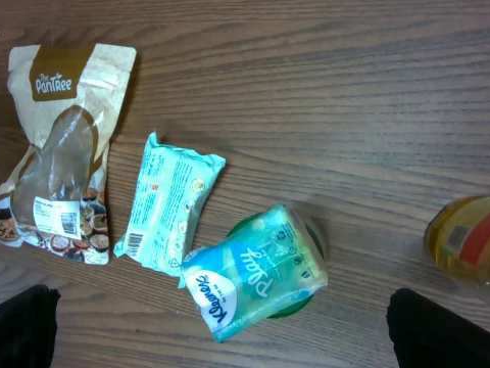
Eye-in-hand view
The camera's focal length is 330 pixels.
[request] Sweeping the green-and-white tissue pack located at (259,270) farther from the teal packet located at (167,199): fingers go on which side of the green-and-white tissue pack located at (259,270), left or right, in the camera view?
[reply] left
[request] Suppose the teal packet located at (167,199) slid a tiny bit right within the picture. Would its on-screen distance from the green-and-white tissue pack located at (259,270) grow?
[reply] no
